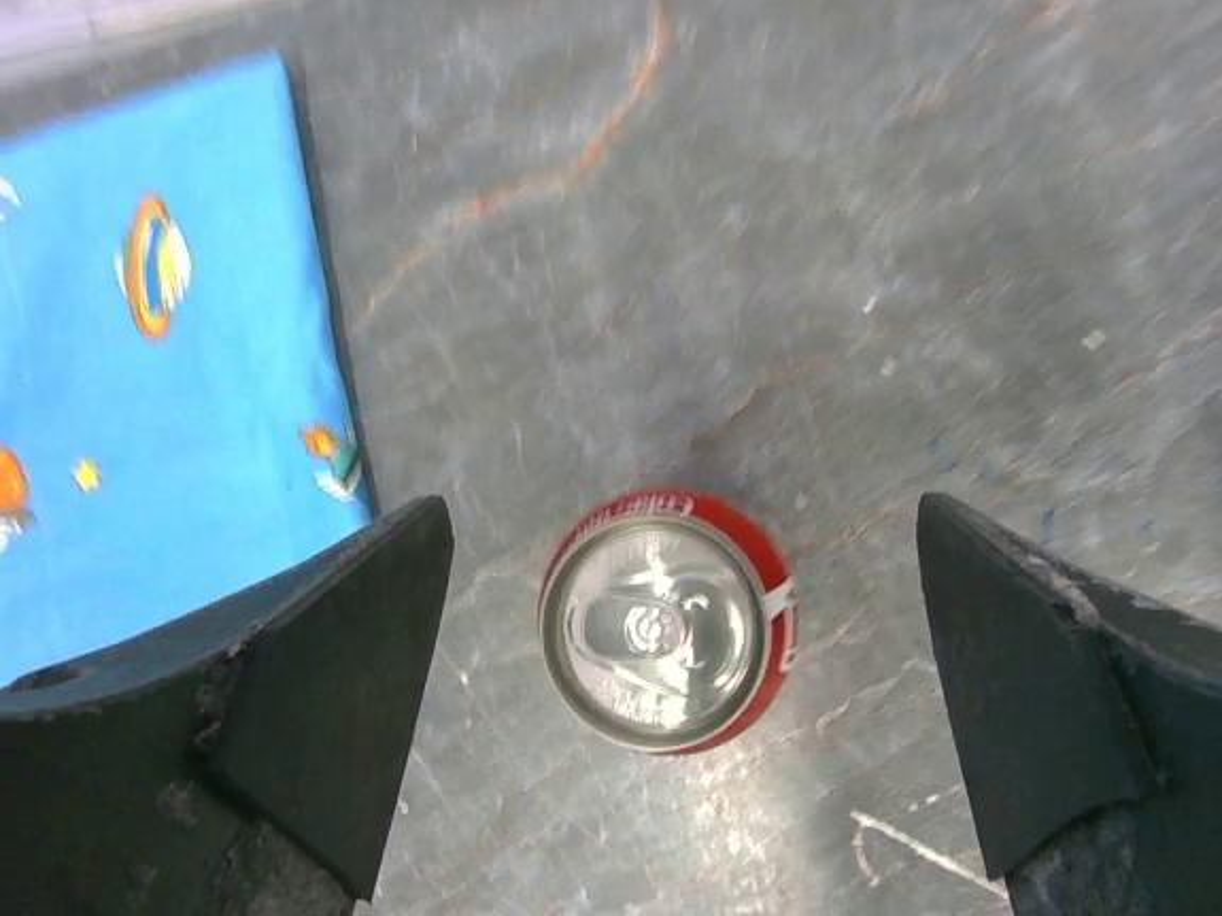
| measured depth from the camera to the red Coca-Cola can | 191 millimeters |
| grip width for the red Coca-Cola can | 60 millimeters |
